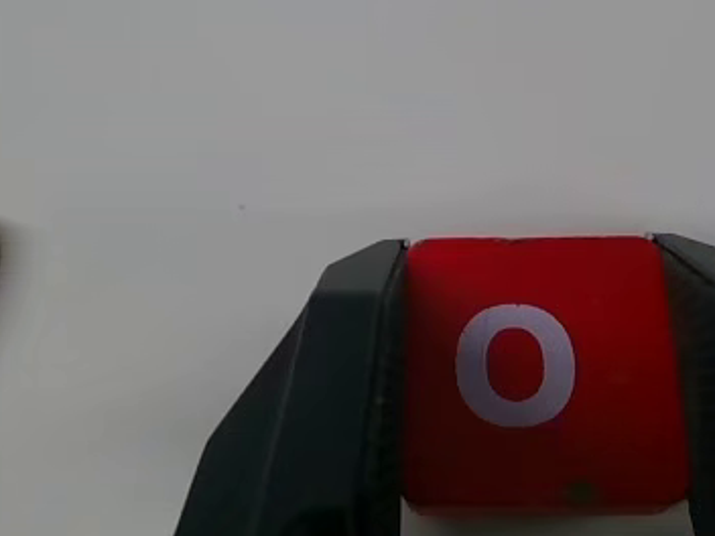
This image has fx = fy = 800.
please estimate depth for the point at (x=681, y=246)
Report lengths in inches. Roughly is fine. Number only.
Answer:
4
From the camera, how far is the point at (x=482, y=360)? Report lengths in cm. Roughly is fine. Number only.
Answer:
9
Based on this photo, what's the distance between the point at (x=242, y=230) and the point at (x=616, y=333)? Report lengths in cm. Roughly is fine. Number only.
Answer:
6
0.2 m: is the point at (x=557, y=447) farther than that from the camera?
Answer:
no
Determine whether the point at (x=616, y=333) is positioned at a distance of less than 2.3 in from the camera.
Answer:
no
